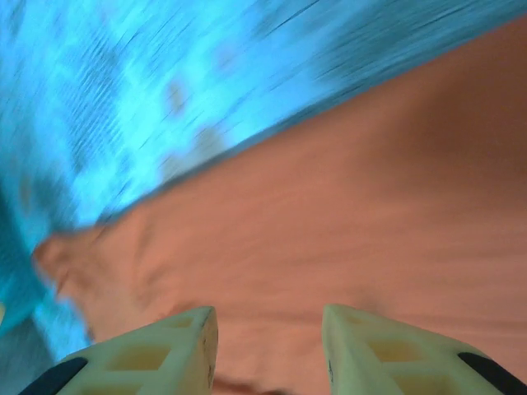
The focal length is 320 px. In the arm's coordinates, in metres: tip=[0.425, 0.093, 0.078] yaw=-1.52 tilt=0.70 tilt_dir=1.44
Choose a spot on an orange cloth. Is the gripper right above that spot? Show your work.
Orange cloth: at (384, 206)
Spot straight below the gripper: (360, 242)
Offset right in the image ≈ 0.009 m
Offset up in the image ≈ 0.019 m
Image right, in the arm's axes = (cos(yaw), sin(yaw)) = (cos(-1.52), sin(-1.52)) = (0.051, -0.999)
Image up, in the arm's axes = (-sin(yaw), cos(yaw)) = (0.999, 0.051)
Move = offset right × image right + offset up × image up = 0.009 × (0.051, -0.999) + 0.019 × (0.999, 0.051) = (0.019, -0.008) m
Goal = tip + move = (0.425, 0.093) + (0.019, -0.008) = (0.444, 0.085) m
Length of the move = √(0.019² + (-0.008)²) = 0.021 m
Lined up (within 0.02 m)? 0.021 ≥ 0.02, so no
